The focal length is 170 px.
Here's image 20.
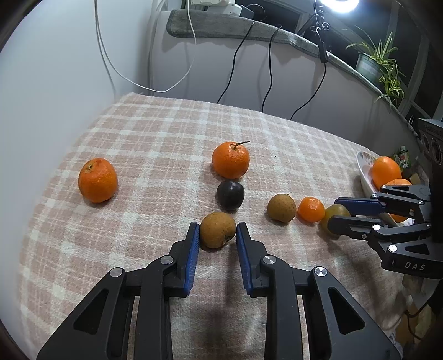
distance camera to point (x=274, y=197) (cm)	14.7
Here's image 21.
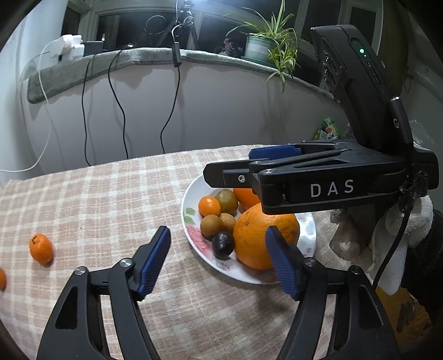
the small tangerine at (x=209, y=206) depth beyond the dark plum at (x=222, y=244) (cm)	3.6
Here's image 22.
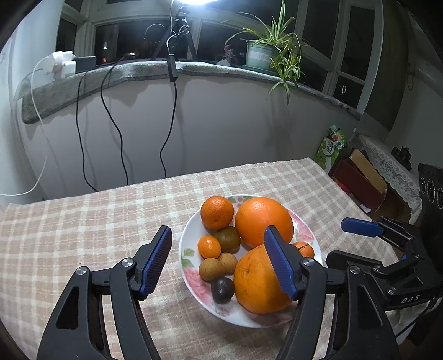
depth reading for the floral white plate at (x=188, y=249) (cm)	17.5
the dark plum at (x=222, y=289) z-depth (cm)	13.2
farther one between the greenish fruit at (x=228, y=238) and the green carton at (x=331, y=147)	green carton
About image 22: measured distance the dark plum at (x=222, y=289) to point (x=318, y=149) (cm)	86.3
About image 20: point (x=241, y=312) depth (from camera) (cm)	9.2
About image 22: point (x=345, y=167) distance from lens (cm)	66.4
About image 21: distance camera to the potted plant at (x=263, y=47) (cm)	42.0
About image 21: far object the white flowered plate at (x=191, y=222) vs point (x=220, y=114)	point (x=220, y=114)
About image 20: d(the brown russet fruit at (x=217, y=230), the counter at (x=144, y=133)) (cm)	15.7
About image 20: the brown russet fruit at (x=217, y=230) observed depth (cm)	11.2
